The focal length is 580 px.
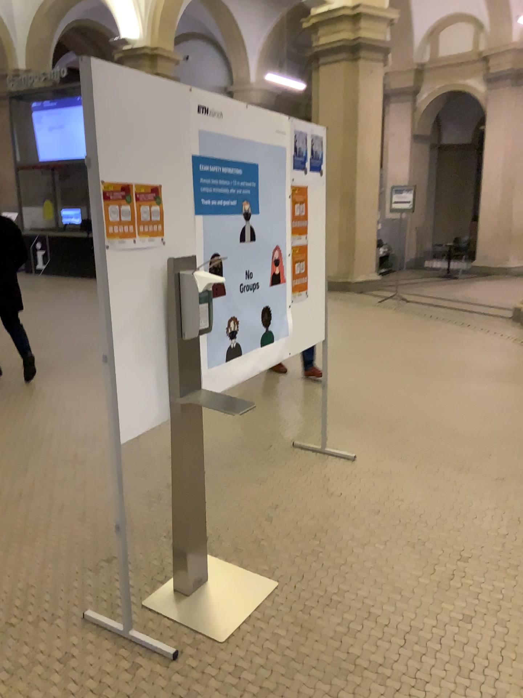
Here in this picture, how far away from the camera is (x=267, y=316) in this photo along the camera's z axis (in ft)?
9.27

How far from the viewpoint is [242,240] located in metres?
2.55

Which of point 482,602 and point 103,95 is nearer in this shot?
point 103,95

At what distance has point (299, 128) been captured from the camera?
295 centimetres

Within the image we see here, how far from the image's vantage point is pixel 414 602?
7.37ft

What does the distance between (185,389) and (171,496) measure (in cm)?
45

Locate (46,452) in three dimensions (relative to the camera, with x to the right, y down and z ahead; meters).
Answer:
(-1.36, 0.71, 3.67)

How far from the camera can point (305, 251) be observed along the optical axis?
10.3ft

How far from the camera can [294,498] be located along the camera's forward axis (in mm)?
3064

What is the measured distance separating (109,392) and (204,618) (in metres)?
0.96

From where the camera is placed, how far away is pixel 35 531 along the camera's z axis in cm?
277

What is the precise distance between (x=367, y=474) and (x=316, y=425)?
0.78 m

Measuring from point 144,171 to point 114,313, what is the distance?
0.49 meters

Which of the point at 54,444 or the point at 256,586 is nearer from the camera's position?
the point at 256,586

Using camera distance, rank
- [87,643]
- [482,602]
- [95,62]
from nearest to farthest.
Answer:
[95,62], [87,643], [482,602]

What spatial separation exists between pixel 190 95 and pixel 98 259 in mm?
748

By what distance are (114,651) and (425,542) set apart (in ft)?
4.65

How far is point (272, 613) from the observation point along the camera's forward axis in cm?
219

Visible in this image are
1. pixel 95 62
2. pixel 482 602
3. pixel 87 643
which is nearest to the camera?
pixel 95 62

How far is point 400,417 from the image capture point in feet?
13.8

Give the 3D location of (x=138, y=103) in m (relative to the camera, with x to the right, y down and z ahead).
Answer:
(-0.39, -0.77, 1.87)

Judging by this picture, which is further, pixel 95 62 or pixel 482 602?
pixel 482 602

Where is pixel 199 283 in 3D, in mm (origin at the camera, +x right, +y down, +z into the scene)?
(-218, -205, 2053)
